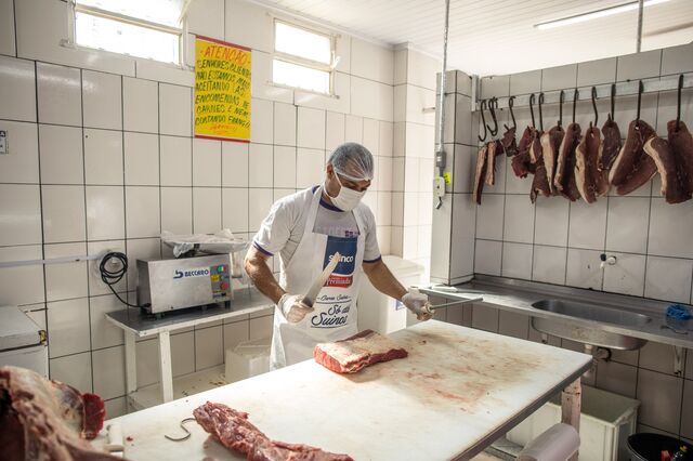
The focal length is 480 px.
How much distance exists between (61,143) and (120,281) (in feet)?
3.22

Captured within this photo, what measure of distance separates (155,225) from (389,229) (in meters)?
2.74

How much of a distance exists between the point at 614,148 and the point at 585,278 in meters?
0.91

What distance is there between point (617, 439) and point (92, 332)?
3.37m

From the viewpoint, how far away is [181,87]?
355 centimetres

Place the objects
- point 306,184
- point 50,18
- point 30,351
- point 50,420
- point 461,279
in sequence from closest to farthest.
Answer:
1. point 50,420
2. point 30,351
3. point 50,18
4. point 461,279
5. point 306,184

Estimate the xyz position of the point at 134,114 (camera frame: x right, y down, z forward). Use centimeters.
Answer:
(-146, -80, 331)

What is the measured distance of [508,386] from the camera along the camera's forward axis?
5.93 feet

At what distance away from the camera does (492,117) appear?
145 inches

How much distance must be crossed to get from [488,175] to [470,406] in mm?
2315

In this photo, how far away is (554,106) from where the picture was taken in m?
3.38

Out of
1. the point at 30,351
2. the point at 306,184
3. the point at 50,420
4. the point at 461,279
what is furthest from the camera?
the point at 306,184

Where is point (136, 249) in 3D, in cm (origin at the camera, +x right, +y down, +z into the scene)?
(-148, 13, 338)

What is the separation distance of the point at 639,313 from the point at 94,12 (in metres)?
3.98

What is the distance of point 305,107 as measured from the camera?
4.39 meters

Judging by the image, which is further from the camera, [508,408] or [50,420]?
[508,408]

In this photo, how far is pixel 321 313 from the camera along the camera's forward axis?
2.65 m

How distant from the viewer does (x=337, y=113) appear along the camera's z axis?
4.70 metres

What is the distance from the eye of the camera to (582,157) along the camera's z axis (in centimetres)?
306

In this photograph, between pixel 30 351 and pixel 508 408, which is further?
pixel 30 351

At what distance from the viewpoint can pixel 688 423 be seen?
9.73 feet

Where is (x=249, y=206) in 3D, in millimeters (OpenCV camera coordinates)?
(-816, -205, 4039)

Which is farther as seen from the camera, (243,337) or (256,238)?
(243,337)
